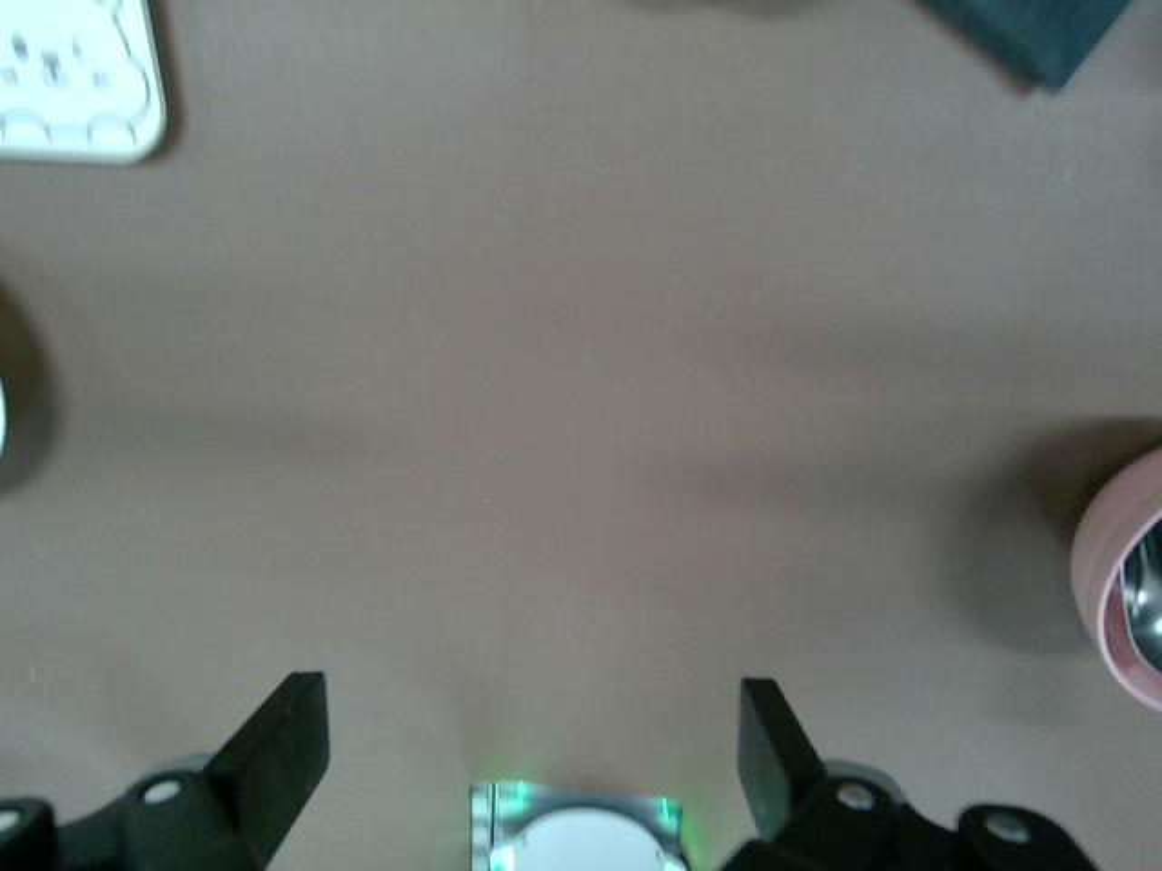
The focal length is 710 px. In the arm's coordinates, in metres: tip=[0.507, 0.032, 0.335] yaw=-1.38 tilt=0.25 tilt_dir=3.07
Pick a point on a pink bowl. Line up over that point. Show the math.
Pink bowl: at (1122, 512)
Where the gripper would land: (595, 354)
Gap right in the picture ~ 0.323 m
Gap up in the picture ~ -0.081 m
Picture right, in the arm's axes = (cos(yaw), sin(yaw)) = (cos(-1.38), sin(-1.38)) = (0.190, -0.982)
Picture up, in the arm's axes = (-sin(yaw), cos(yaw)) = (0.982, 0.190)
Move = gap right * picture right + gap up * picture up = 0.323 * (0.190, -0.982) + (-0.081) * (0.982, 0.190) = (-0.018, -0.333) m
Goal = tip + move = (0.507, 0.032) + (-0.018, -0.333) = (0.489, -0.301) m
Length of the move = sqrt((-0.018)**2 + (-0.333)**2) = 0.333 m
Already lined up (within 0.02 m)? 0.333 >= 0.02, so no
